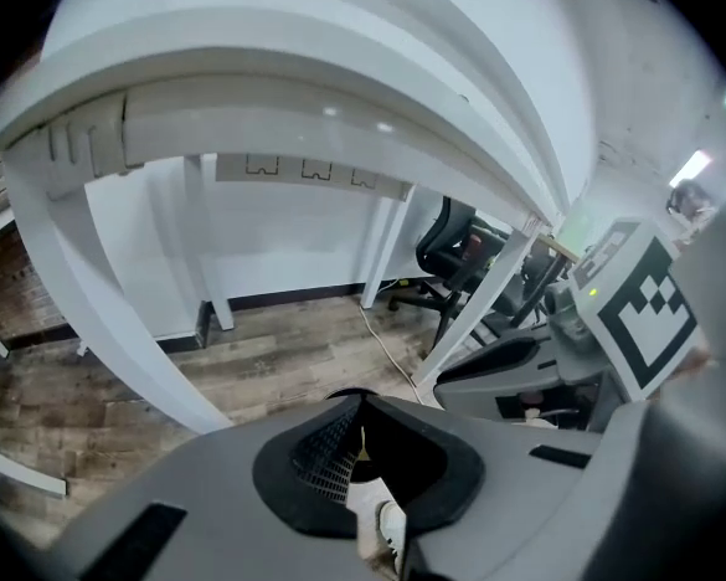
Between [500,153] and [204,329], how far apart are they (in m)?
1.01

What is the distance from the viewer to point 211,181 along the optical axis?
1.619ft

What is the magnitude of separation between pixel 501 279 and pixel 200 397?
29.82 inches

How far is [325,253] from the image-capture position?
0.91 m

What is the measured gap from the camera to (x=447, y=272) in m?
0.85

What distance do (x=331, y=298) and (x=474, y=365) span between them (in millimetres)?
991

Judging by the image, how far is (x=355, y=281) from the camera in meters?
1.11

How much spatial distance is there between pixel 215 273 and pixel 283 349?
41.3cm

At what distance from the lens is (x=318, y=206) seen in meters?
0.75

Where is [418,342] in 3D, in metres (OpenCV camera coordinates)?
(0.313, 0.287, 0.998)

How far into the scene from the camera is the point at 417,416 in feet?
0.24

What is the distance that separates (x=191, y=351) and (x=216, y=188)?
2.150 feet

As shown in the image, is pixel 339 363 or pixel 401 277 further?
pixel 401 277

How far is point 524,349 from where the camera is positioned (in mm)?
123

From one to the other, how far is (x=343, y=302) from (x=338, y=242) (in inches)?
14.36

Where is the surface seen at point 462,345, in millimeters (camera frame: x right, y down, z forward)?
(604, 331, 1030)

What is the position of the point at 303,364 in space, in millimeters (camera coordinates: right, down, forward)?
(-249, 307, 725)

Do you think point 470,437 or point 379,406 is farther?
point 379,406

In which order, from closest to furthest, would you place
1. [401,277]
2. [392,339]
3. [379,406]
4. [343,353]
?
[379,406] < [343,353] < [392,339] < [401,277]

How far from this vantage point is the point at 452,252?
946 millimetres

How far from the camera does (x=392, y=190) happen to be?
54.1 centimetres

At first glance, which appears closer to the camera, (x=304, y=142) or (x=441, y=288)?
(x=304, y=142)

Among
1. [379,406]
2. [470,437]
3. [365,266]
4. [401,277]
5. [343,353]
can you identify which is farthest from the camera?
[401,277]
